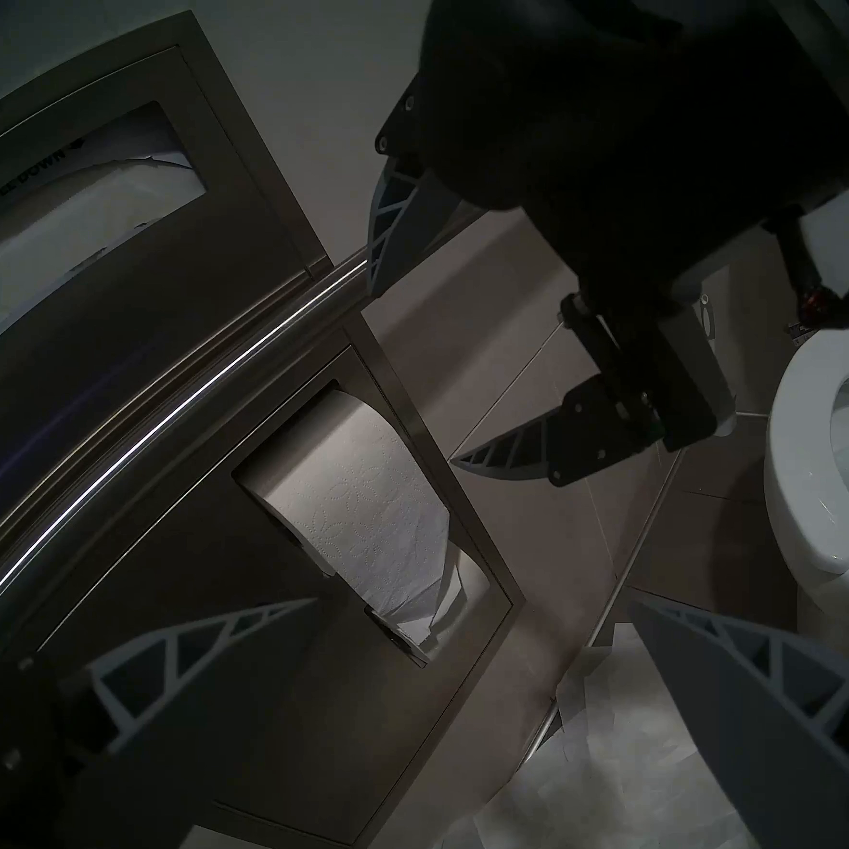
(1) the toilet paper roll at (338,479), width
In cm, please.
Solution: 12.6
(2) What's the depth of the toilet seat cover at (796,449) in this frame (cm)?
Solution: 55.1
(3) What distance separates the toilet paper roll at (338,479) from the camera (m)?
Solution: 0.385
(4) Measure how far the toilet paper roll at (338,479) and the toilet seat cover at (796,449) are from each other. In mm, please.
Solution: 544
